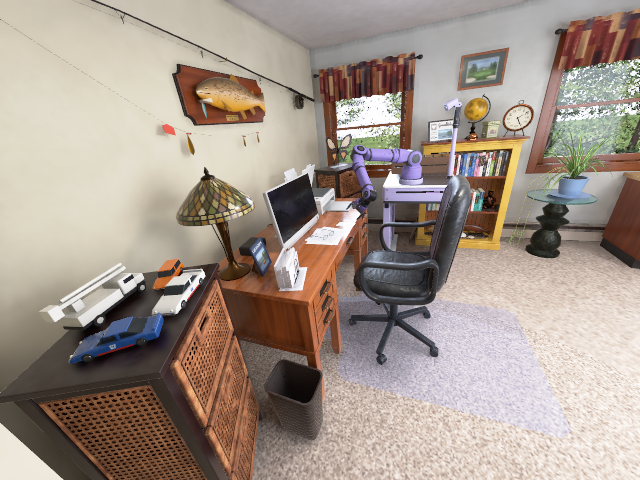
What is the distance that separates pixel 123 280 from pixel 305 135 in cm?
256.6

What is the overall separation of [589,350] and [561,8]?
275.5 cm

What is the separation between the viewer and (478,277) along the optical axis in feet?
7.686

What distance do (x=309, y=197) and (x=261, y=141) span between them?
2.407 feet

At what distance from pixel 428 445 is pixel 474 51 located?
3232mm

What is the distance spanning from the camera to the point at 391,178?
227.7 cm

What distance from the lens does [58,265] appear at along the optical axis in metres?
0.926

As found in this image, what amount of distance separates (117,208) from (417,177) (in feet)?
6.390

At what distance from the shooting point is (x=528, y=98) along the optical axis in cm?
239.7

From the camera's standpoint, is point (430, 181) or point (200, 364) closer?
point (200, 364)

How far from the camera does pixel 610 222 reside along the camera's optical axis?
250.9 centimetres

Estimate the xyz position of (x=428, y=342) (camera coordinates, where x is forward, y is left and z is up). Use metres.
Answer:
(1.612, -0.715, -0.676)

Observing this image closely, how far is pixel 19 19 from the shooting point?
80.0 centimetres

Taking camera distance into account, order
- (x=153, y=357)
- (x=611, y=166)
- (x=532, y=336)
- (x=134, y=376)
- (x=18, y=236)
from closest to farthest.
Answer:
1. (x=134, y=376)
2. (x=153, y=357)
3. (x=18, y=236)
4. (x=532, y=336)
5. (x=611, y=166)

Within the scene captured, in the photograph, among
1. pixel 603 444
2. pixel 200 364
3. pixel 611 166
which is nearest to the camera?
pixel 200 364

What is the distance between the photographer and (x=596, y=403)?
1.288 meters

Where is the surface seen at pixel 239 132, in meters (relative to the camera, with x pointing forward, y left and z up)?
(1.822, 0.600, 0.801)

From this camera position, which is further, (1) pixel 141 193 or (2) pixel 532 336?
(2) pixel 532 336

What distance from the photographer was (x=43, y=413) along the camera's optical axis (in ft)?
1.899

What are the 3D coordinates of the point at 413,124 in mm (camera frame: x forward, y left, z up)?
(2817, -1077, 1331)

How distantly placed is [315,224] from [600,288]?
2.451 meters

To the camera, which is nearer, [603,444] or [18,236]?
[18,236]

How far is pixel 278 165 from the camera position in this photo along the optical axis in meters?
2.371
